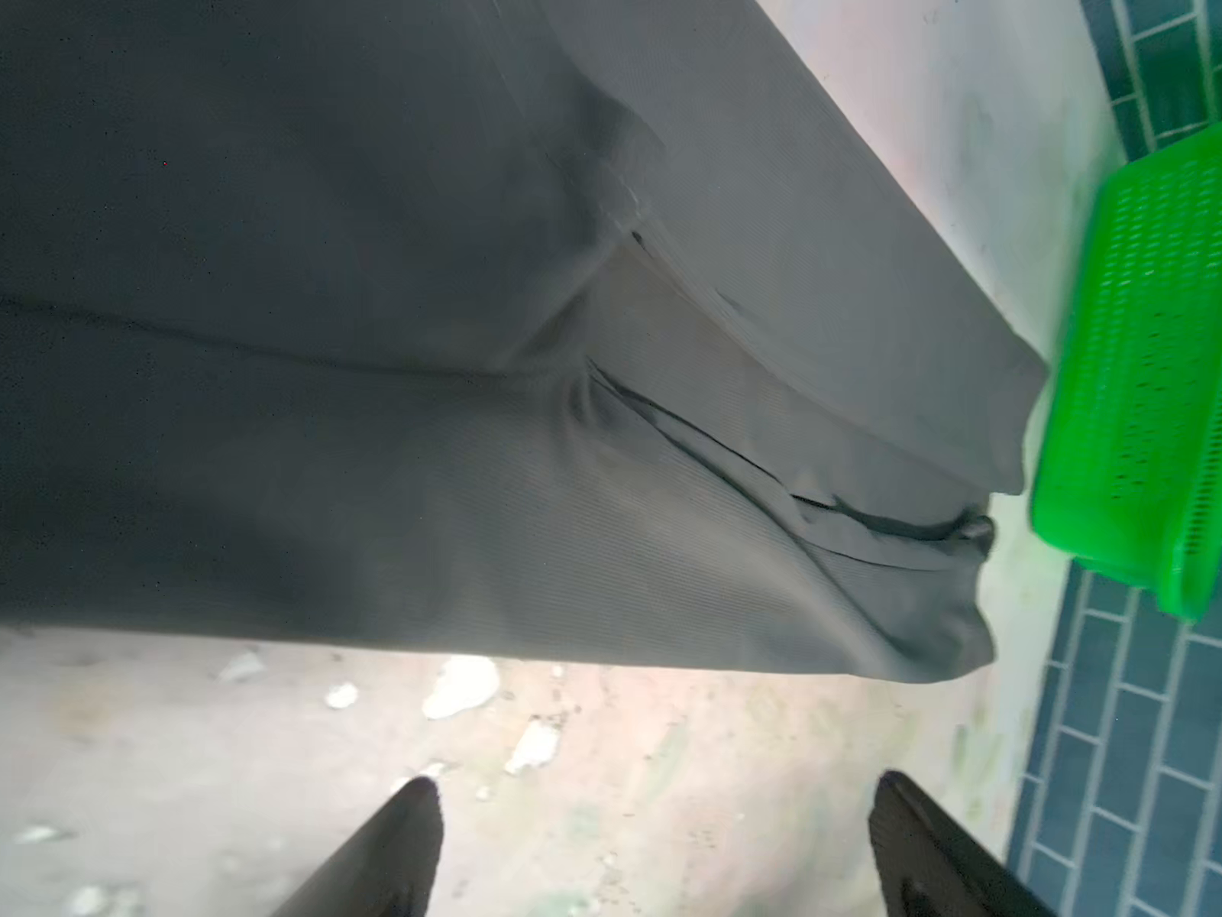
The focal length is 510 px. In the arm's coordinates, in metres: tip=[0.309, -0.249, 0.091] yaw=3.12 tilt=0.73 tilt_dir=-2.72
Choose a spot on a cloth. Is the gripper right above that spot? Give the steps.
Cloth: at (494, 358)
Spot straight below the gripper: (478, 634)
Error right in the picture ≈ 0.007 m
Error up in the picture ≈ 0.077 m
Picture right, in the arm's axes = (cos(yaw), sin(yaw)) = (cos(3.12), sin(3.12)) = (-1.000, 0.022)
Picture up, in the arm's axes = (-sin(yaw), cos(yaw)) = (-0.022, -1.000)
Move = error right × picture right + error up × picture up = 0.007 × (-1.000, 0.022) + 0.077 × (-0.022, -1.000) = (-0.009, -0.077) m
Target = tip + move = (0.309, -0.249) + (-0.009, -0.077) = (0.300, -0.326) m
Length of the move = √((-0.009)² + (-0.077)²) = 0.078 m
Lined up (within 0.02 m)? 0.078 ≥ 0.02, so no
